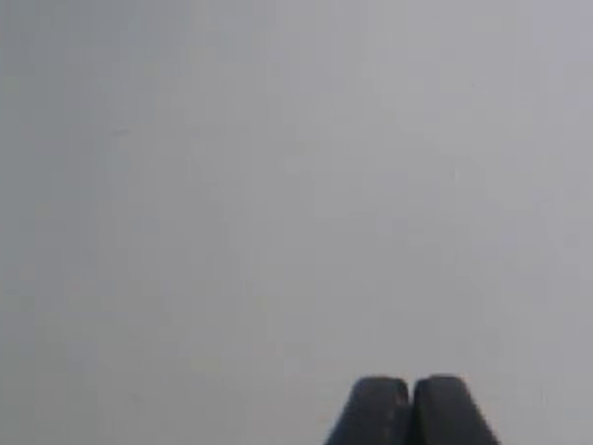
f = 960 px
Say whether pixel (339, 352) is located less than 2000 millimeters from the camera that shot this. yes
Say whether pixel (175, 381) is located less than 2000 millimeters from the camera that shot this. yes
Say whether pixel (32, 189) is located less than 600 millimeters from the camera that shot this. no
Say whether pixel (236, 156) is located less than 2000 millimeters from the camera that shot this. yes
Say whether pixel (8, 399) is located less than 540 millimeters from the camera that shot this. no
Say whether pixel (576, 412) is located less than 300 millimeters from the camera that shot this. no
